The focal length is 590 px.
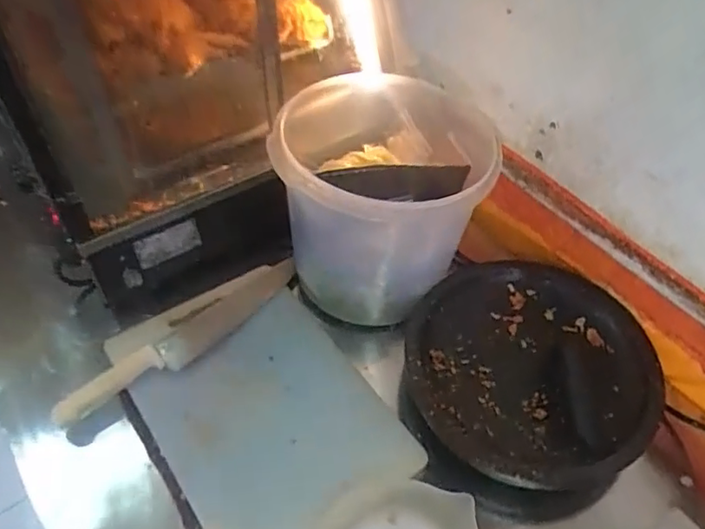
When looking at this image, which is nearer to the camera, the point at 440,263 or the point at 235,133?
the point at 440,263

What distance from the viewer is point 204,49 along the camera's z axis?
0.680 m

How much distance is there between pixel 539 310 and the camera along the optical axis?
2.432 feet

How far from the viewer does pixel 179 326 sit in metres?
0.754

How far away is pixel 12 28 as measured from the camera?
1.894ft

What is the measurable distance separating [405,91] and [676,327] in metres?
0.440

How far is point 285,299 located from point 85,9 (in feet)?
1.298

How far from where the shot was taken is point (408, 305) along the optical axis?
724mm

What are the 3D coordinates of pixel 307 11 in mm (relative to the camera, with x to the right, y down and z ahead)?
(-52, -293, 692)

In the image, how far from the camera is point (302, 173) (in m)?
0.609

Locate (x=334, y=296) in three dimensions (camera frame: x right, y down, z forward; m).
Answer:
(-0.022, 0.038, 0.723)

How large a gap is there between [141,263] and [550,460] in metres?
0.539

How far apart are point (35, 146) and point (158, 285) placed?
24.9cm

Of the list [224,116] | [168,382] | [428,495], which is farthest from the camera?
[224,116]

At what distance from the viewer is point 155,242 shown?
73.9 centimetres

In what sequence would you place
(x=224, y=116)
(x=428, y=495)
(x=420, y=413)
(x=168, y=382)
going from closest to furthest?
(x=428, y=495)
(x=420, y=413)
(x=168, y=382)
(x=224, y=116)

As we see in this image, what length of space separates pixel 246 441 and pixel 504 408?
0.290 meters

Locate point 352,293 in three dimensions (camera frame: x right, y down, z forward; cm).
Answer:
(0.1, 3.5, 71.3)

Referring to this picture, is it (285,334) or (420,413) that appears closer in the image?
(420,413)

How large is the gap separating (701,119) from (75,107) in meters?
0.665

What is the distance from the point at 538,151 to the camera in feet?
2.353

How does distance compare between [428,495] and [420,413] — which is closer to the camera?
[428,495]

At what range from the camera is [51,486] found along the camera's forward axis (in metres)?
0.806
